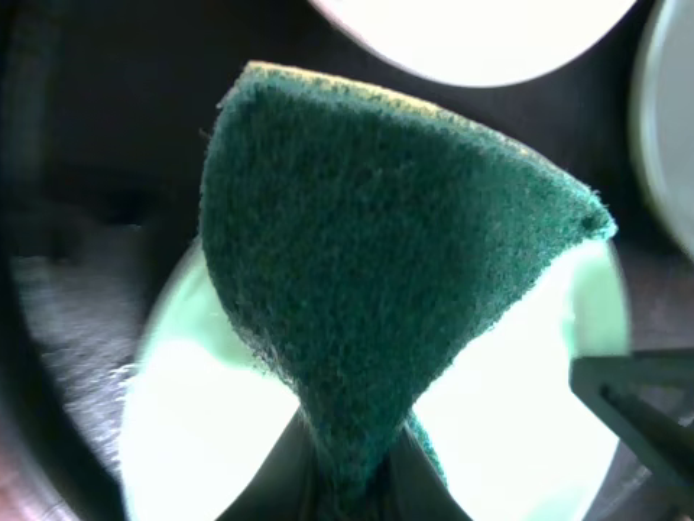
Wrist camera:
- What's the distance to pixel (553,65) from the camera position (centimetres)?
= 16.4
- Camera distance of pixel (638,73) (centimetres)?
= 18.8
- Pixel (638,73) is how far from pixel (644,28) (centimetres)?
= 2.3
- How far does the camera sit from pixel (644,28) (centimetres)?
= 19.4
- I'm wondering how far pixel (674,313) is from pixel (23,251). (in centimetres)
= 27.0
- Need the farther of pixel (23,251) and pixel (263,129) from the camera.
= pixel (23,251)
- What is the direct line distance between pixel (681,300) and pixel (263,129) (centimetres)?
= 24.0
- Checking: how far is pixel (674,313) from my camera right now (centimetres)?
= 22.8
